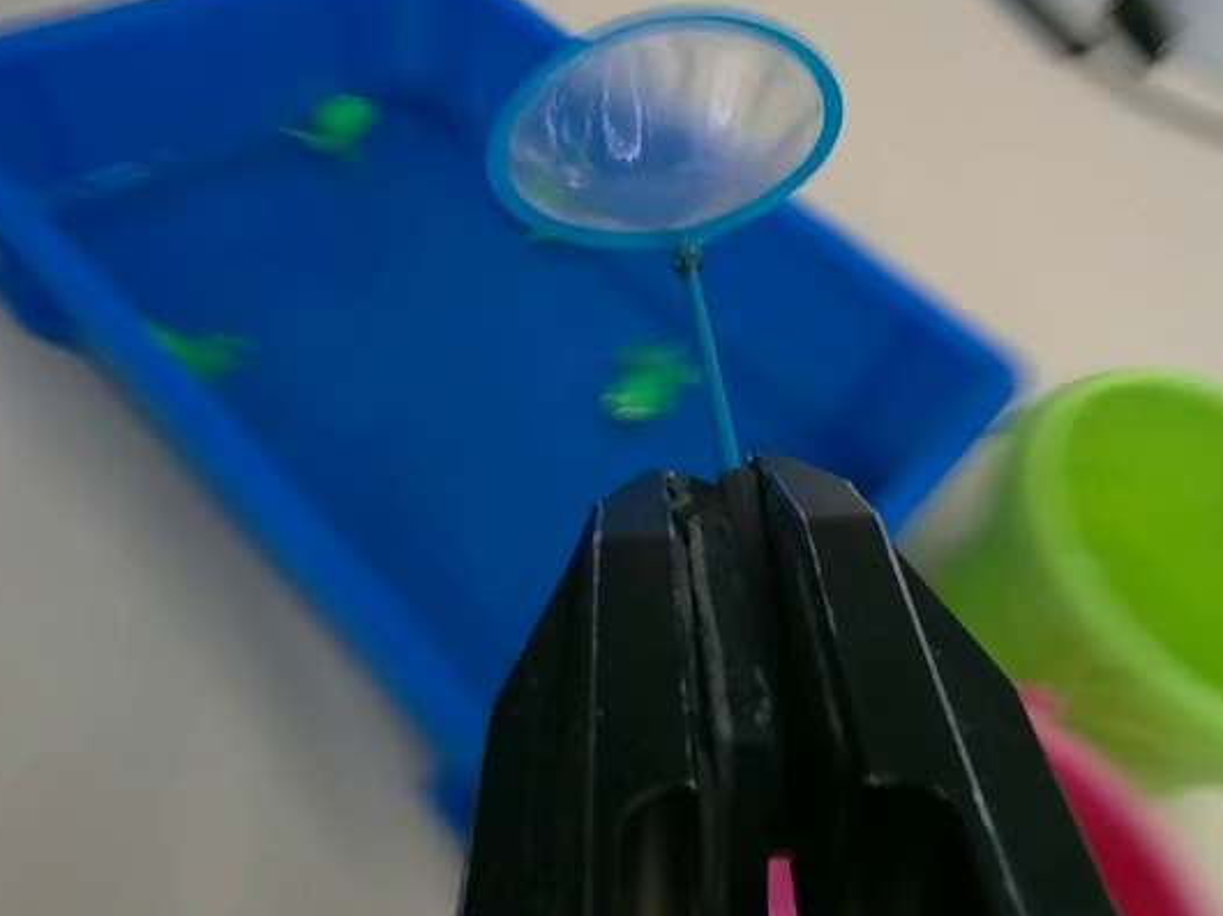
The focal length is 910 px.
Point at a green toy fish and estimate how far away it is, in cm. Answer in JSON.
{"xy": [644, 395], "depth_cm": 29.5}
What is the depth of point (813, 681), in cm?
6.2
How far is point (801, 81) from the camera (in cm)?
19.9
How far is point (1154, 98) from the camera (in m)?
0.524
